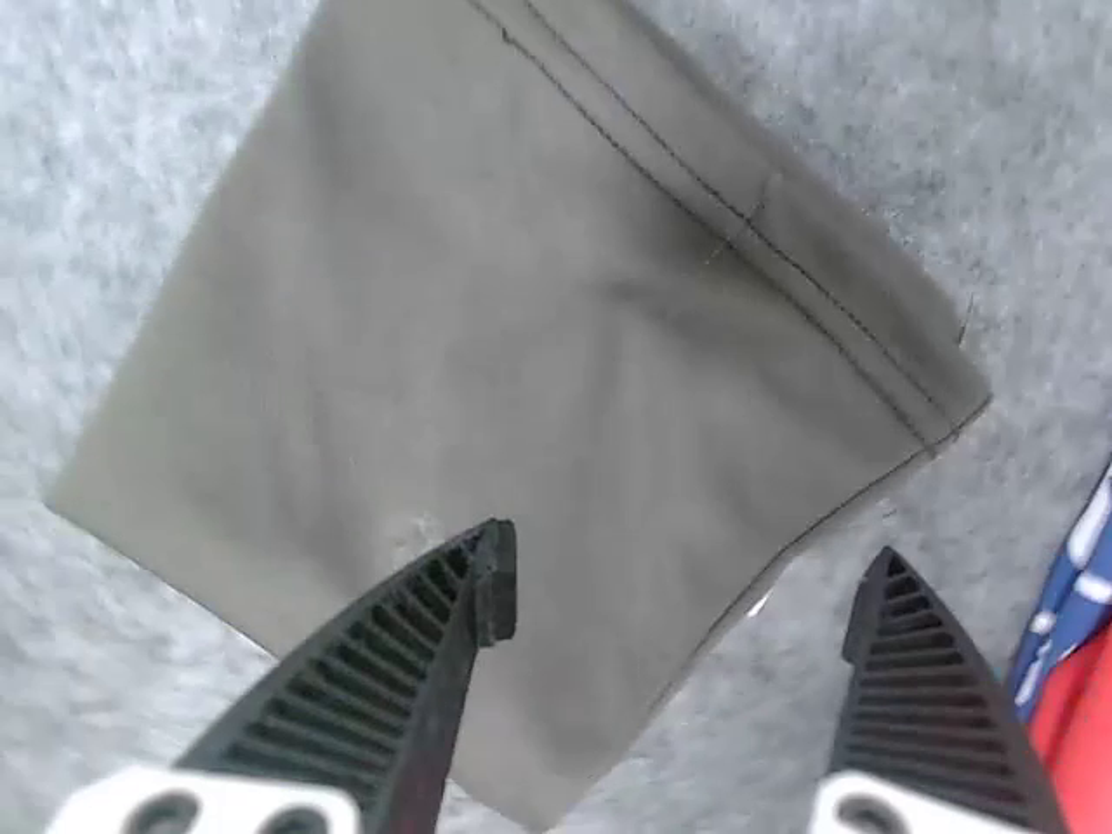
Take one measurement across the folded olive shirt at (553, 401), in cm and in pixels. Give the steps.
Actual size ≈ 17.4 cm
Edge pixels: (223, 175), (788, 562)
Size in pixels = sqrt((788 - 223)^2 + (562 - 175)^2) = 685 px
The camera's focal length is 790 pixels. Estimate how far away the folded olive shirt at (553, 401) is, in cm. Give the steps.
Distance = focal length * actual size / size in pixels = 790 * 17.4 / 685 = 20.1 cm
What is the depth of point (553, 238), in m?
0.19
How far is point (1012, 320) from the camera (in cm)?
19.3
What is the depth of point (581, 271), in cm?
19.3
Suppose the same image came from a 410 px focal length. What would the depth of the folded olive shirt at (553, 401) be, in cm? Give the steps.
Distance = focal length * actual size / size in pixels = 410 * 17.4 / 685 = 10.4 cm
